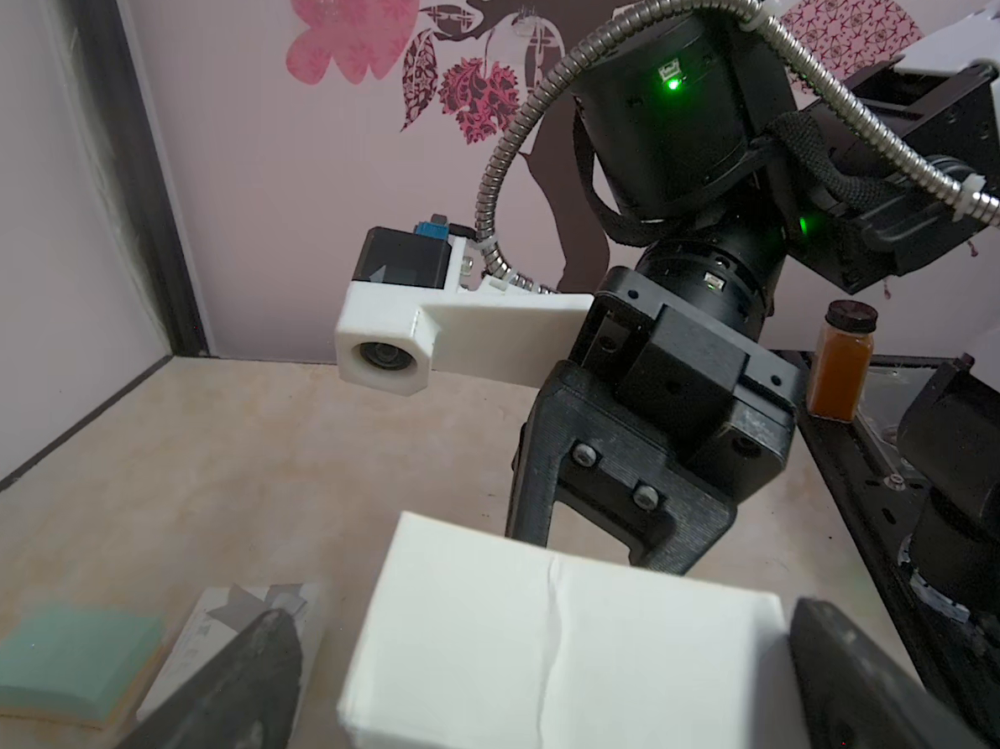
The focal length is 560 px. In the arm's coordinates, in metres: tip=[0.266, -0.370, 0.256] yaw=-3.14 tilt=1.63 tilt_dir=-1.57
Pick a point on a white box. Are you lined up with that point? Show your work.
White box: pixel (562, 692)
Spot straight below the gripper: (539, 638)
Offset right in the picture ≈ 0.004 m
Offset up in the picture ≈ -0.010 m
Picture right, in the arm's axes = (cos(yaw), sin(yaw)) = (cos(-3.14), sin(-3.14)) = (-1.000, -0.002)
Picture up, in the arm's axes = (-sin(yaw), cos(yaw)) = (0.002, -1.000)
Move = offset right × picture right + offset up × picture up = 0.004 × (-1.000, -0.002) + (-0.010) × (0.002, -1.000) = (-0.004, 0.010) m
Target = tip + move = (0.266, -0.370) + (-0.004, 0.010) = (0.262, -0.360) m
Length of the move = √((-0.004)² + 0.010²) = 0.011 m
Lined up (within 0.02 m)? 0.011 < 0.02, so yes
